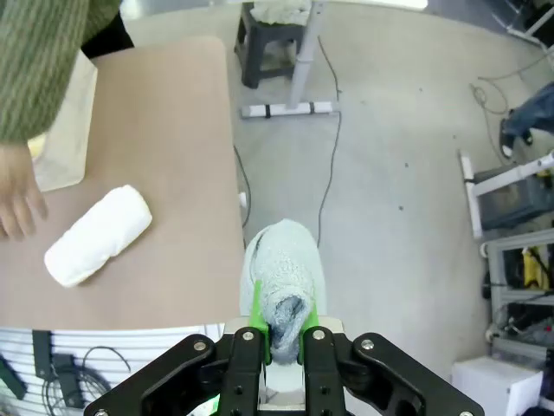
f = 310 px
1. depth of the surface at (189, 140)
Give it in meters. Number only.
0.57
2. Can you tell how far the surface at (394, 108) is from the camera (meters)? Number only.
1.62
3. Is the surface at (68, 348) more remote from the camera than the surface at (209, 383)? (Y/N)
Y.
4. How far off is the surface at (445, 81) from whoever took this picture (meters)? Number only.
1.70
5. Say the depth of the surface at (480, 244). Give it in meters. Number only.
1.53
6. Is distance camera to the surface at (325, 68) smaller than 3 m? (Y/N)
Y.
